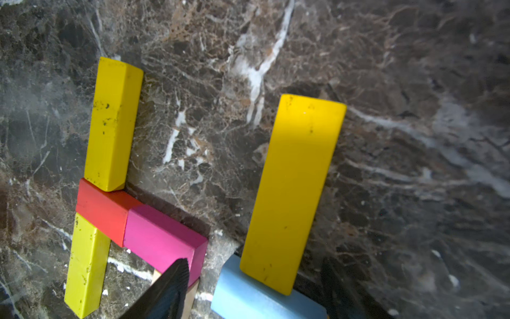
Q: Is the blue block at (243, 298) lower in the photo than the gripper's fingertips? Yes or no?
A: yes
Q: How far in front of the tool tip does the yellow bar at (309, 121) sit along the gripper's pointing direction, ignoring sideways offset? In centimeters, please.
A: 2 centimeters
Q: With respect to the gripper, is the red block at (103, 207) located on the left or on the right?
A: left
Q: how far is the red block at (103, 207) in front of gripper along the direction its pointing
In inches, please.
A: 2 inches
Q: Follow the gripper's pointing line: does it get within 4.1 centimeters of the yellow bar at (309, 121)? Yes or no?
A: no
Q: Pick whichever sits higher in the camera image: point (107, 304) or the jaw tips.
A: the jaw tips
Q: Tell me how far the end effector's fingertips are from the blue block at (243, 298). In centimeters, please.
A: 2 centimeters
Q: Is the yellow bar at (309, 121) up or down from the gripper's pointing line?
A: up
